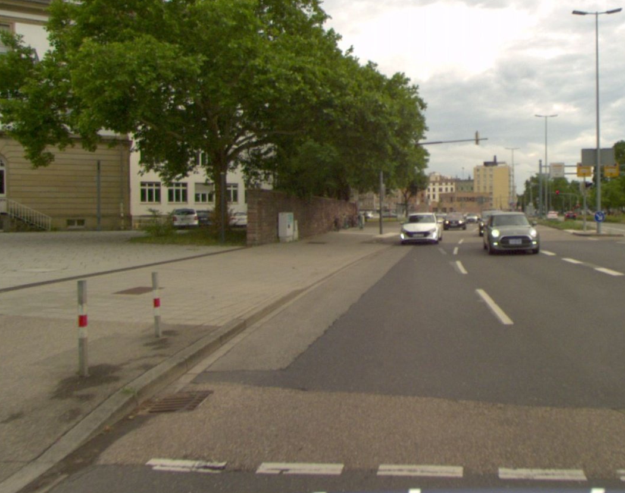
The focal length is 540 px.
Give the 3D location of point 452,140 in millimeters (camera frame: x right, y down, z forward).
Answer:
(9305, -6862, 33832)

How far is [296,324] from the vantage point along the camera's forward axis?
847cm

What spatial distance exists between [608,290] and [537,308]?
2518 millimetres

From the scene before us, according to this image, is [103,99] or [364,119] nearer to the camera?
[103,99]

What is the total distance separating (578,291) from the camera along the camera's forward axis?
9.93 meters

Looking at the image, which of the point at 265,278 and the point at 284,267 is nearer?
the point at 265,278

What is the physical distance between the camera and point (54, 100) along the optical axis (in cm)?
2440

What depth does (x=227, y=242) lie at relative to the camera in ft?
79.0

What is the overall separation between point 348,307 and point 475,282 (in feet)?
12.5

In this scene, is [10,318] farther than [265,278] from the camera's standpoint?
No

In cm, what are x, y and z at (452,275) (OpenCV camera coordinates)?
(365, 73, 1340)

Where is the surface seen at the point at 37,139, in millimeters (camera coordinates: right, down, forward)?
(-11538, -4744, 26276)

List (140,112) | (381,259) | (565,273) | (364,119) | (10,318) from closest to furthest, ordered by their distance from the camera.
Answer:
(10,318), (565,273), (381,259), (140,112), (364,119)

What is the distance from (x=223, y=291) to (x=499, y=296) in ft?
18.0

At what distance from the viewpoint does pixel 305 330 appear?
8.01m

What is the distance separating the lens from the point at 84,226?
123 ft

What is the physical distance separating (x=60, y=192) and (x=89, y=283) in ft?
88.2

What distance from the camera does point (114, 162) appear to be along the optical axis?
123 ft

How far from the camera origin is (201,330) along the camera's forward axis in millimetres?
7784

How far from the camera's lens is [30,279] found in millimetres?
13255

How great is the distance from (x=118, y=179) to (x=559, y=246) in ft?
92.8

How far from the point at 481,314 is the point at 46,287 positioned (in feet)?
28.5

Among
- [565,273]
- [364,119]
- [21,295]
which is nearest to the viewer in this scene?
[21,295]
